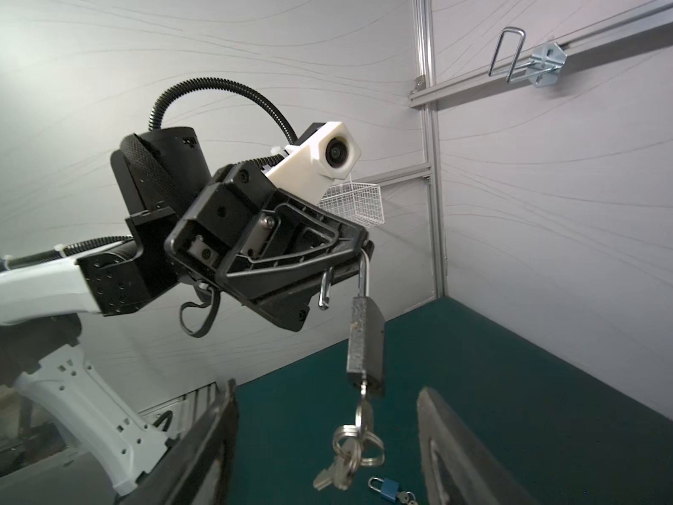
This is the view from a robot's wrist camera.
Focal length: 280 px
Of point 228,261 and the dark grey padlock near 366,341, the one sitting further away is point 228,261.
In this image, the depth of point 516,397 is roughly 22.4 inches.
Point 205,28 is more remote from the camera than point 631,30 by 7.8 inches.
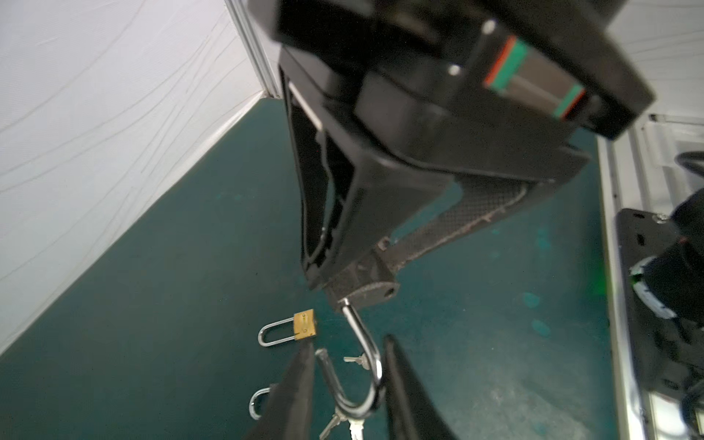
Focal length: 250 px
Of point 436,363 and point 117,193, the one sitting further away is point 117,193.
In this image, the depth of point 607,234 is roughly 11.9 inches.
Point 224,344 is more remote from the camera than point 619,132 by 10.0 inches.
